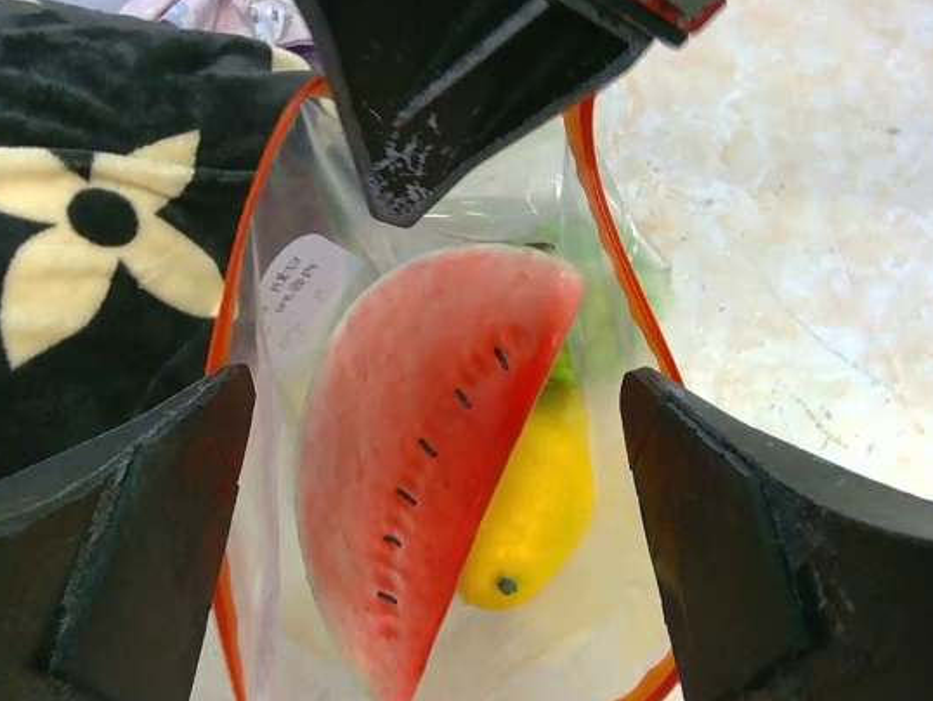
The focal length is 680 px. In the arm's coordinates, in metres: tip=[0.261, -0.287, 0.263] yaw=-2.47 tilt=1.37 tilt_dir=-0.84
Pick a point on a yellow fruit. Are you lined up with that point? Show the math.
Yellow fruit: at (535, 524)
Where the gripper would land, going straight down: (496, 451)
Offset right in the picture: about -0.007 m (measured parallel to the ground, though from here the point appears right of the landing spot)
Offset up in the picture: about -0.005 m
Picture right, in the arm's axes = (cos(yaw), sin(yaw)) = (cos(-2.47), sin(-2.47)) = (-0.783, -0.622)
Picture up, in the arm's axes = (-sin(yaw), cos(yaw)) = (0.622, -0.783)
Move = offset right * picture right + offset up * picture up = -0.007 * (-0.783, -0.622) + (-0.005) * (0.622, -0.783) = (0.002, 0.008) m
Target = tip + move = (0.261, -0.287) + (0.002, 0.008) = (0.263, -0.279) m
Distance to move = sqrt(0.002^2 + 0.008^2) = 0.008 m
Lined up (within 0.02 m)? 0.008 < 0.02, so yes
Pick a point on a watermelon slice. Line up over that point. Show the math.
Watermelon slice: at (430, 377)
Where the gripper would land, going straight down: (496, 451)
Offset right in the picture: about -0.016 m
Offset up in the picture: about 0.020 m
Picture right, in the arm's axes = (cos(yaw), sin(yaw)) = (cos(-2.47), sin(-2.47)) = (-0.783, -0.622)
Picture up, in the arm's axes = (-sin(yaw), cos(yaw)) = (0.622, -0.783)
Move = offset right * picture right + offset up * picture up = -0.016 * (-0.783, -0.622) + 0.020 * (0.622, -0.783) = (0.025, -0.006) m
Target = tip + move = (0.261, -0.287) + (0.025, -0.006) = (0.286, -0.293) m
Distance to move = sqrt(0.025^2 + (-0.006)^2) = 0.026 m
Lined up before moving (within 0.02 m)? 0.026 >= 0.02, so no
